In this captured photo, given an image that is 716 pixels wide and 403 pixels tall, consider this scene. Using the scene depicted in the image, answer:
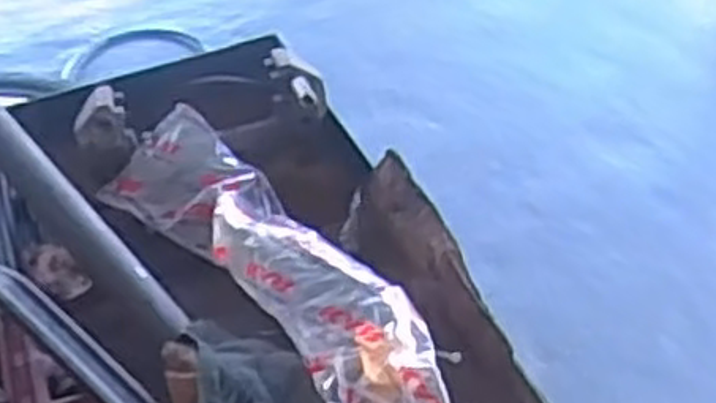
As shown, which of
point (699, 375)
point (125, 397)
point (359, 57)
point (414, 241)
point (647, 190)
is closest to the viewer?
point (125, 397)

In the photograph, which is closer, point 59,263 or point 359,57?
point 59,263

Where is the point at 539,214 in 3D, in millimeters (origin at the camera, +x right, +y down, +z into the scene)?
(371, 26, 2077)

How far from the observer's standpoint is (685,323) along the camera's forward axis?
187.3 centimetres

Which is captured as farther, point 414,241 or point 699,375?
point 699,375

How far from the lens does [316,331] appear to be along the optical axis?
70.4 cm

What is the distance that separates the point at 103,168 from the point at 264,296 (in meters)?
0.21

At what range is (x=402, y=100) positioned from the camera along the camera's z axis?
2.34m

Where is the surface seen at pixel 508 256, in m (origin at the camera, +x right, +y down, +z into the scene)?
(0.294, 0.108, 1.996)

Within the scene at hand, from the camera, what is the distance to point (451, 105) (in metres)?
2.31

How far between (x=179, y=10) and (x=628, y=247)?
4.028ft

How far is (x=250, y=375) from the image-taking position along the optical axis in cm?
67.0

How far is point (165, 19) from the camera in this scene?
2.54 meters

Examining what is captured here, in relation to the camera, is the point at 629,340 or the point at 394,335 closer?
the point at 394,335

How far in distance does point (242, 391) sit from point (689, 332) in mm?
1389

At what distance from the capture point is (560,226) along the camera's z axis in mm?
2047

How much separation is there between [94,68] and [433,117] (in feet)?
2.39

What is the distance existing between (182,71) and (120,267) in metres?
0.25

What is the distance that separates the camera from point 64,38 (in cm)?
246.7

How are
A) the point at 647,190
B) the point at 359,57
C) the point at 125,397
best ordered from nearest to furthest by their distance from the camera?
the point at 125,397
the point at 647,190
the point at 359,57

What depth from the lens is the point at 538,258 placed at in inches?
77.92

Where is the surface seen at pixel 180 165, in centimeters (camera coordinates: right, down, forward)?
(-14.3, -2.9, 85.6)

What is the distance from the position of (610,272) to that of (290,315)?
1359 mm
